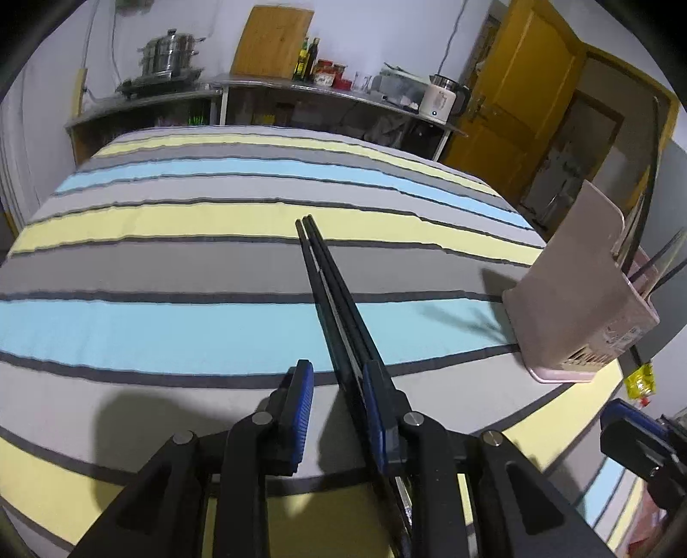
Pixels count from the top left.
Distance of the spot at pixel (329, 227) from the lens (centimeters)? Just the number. 19.5
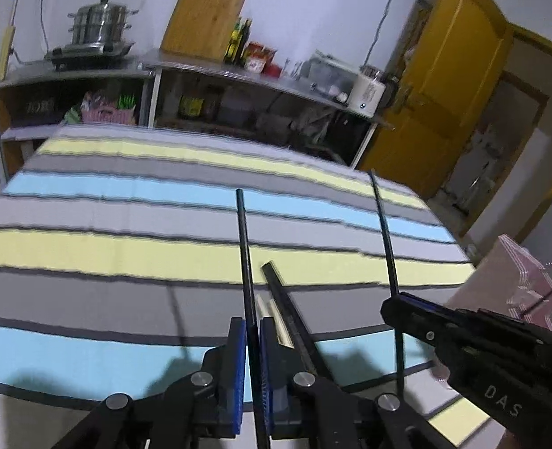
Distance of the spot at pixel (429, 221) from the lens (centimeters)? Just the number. 48.8
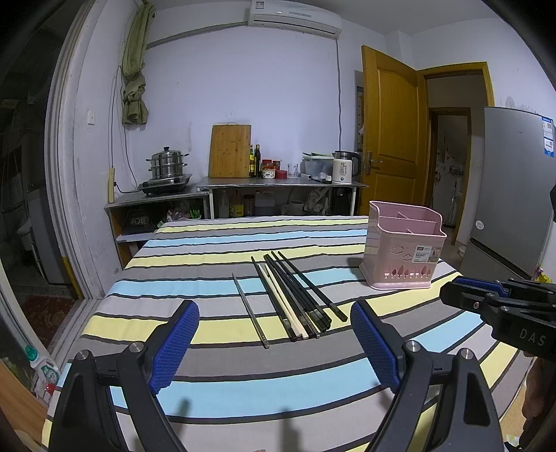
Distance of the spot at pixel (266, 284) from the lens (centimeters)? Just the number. 34.5
